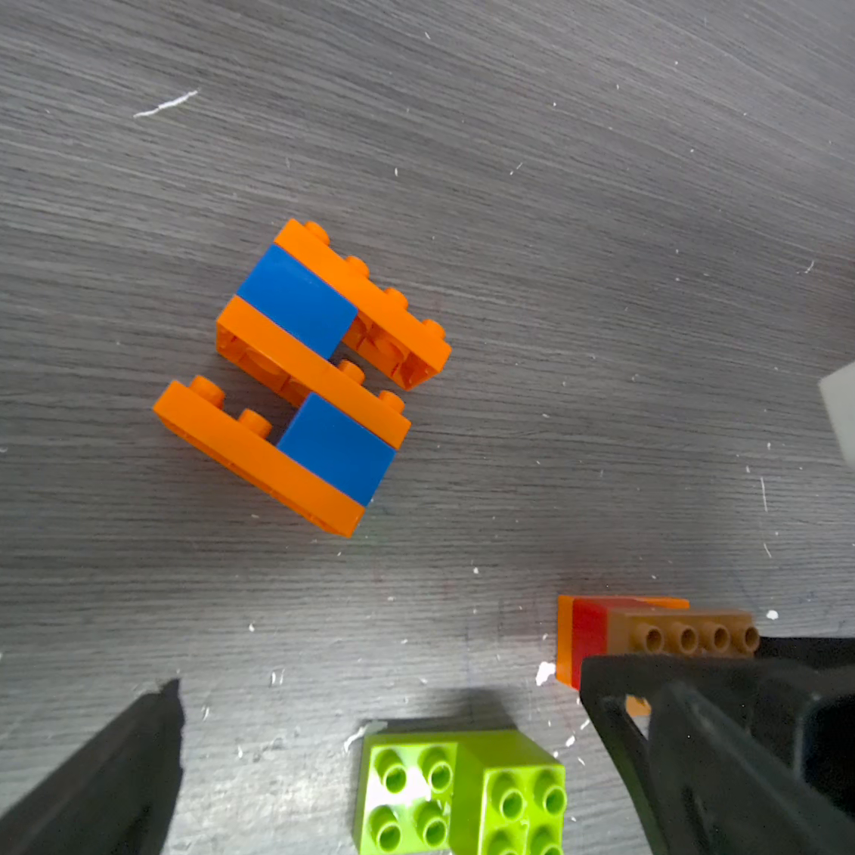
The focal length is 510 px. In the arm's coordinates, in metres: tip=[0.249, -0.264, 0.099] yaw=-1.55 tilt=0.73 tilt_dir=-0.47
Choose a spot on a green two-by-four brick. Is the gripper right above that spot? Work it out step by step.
Green two-by-four brick: at (467, 791)
Where the gripper would land: (305, 637)
Offset right in the picture ≈ 0.050 m
Offset up in the picture ≈ -0.046 m
Picture right, in the arm's axes = (cos(yaw), sin(yaw)) = (cos(-1.55), sin(-1.55)) = (0.021, -1.000)
Picture up, in the arm's axes = (-sin(yaw), cos(yaw)) = (1.000, 0.021)
Move = offset right × picture right + offset up × picture up = 0.050 × (0.021, -1.000) + (-0.046) × (1.000, 0.021) = (-0.045, -0.051) m
New position = tip + move = (0.249, -0.264) + (-0.045, -0.051) = (0.204, -0.315) m
Distance to move = √((-0.045)² + (-0.051)²) = 0.068 m
Lined up (within 0.02 m)? 0.068 ≥ 0.02, so no
